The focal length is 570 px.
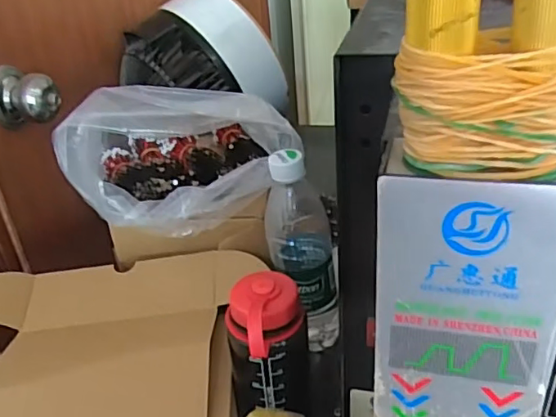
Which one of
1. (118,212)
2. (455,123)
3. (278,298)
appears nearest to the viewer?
(455,123)

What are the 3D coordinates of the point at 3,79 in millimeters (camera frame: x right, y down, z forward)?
(-323, -151, 669)

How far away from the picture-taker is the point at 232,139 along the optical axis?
0.716 metres

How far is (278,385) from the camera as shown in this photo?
46.7 cm

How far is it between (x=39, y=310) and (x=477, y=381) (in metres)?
0.496

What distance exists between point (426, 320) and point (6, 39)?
2.092ft

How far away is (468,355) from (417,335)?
0.021 meters

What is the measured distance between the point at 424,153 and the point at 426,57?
3.3 centimetres

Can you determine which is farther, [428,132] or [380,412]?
[380,412]

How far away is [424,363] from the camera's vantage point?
0.231 metres

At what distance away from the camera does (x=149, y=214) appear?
0.561 metres

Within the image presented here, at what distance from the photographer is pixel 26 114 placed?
2.205 ft

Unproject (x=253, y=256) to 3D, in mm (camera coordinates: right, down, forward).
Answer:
(-25, 50, 594)

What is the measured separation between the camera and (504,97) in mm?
172

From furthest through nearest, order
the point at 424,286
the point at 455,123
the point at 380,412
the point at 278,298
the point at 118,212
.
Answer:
the point at 118,212, the point at 278,298, the point at 380,412, the point at 424,286, the point at 455,123

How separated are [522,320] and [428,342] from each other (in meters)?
0.036

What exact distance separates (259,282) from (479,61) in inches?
12.25

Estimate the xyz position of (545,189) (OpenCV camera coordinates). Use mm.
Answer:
(86, -6, 181)

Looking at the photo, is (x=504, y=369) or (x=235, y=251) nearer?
(x=504, y=369)

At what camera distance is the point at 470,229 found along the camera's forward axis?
19.4cm

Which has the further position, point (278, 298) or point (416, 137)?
point (278, 298)

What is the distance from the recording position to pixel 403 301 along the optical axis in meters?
0.217

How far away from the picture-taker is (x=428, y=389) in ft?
0.778
